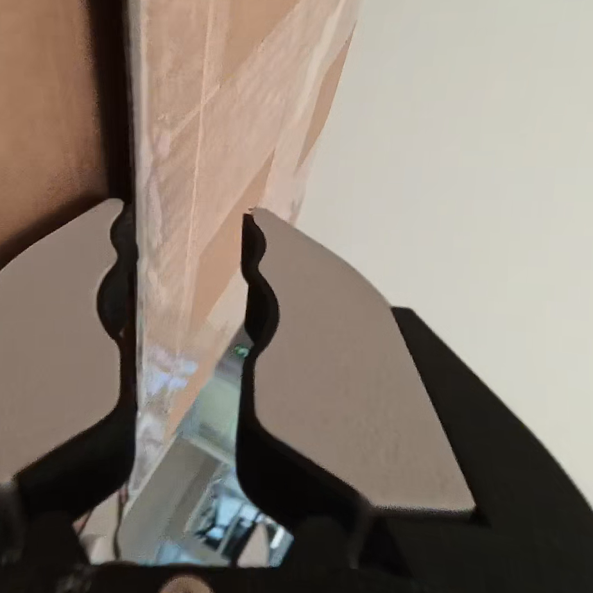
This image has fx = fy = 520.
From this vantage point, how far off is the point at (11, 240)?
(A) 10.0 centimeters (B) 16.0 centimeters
(A)
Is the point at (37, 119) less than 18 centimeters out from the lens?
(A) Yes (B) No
(A)
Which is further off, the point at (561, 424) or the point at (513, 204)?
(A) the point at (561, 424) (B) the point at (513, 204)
(A)
